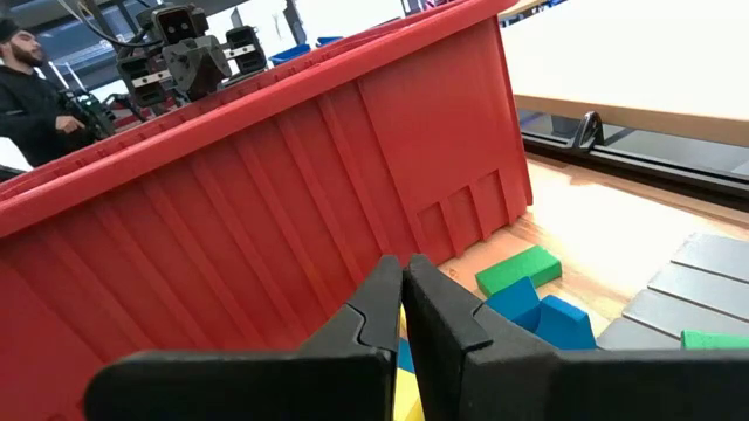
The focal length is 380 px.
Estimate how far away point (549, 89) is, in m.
0.558
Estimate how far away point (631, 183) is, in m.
0.370
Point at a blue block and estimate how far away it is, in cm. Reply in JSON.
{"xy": [565, 331], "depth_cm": 23.5}
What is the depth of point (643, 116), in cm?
40.8
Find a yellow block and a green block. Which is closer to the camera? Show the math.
Yellow block: at (406, 381), depth ~ 23.0 cm
Green block: at (534, 263), depth ~ 30.4 cm
Comparison: 23.0 < 30.4
Closer: yellow block
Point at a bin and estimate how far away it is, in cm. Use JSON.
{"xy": [196, 235], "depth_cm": 24.3}
